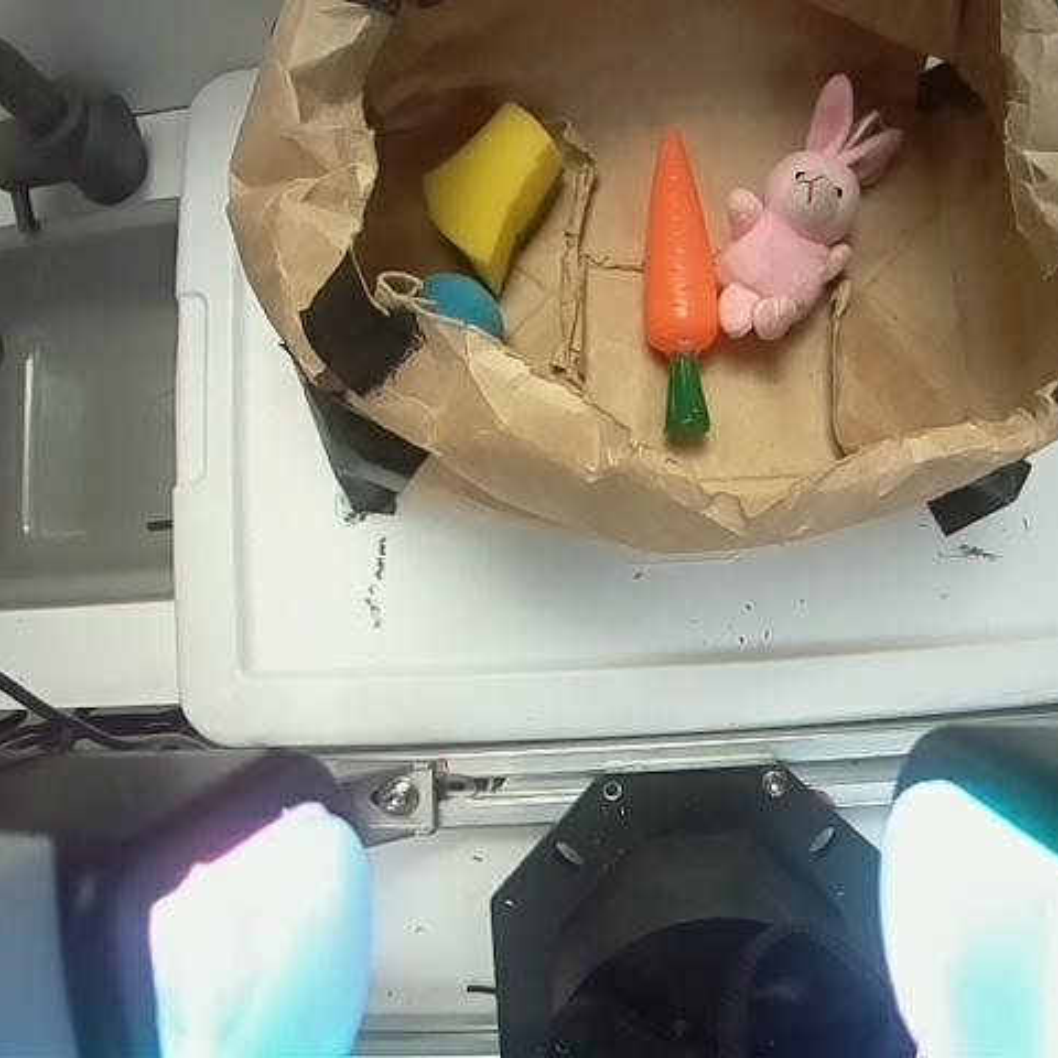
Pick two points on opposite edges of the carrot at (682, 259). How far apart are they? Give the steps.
Actual span ≈ 12.5 cm
Endpoints: (682, 139), (682, 441)
Span in the image = 441 − 139 = 302 px
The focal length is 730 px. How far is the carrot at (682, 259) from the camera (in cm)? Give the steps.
Distance = focal length × actual span ÷ span in the image = 730 × 12.5 ÷ 302 = 30.2 cm
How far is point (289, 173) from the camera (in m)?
0.205
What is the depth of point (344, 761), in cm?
28.5
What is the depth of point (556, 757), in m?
0.280
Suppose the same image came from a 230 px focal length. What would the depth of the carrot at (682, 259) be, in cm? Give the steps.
Distance = focal length × actual span ÷ span in the image = 230 × 12.5 ÷ 302 = 9.5 cm
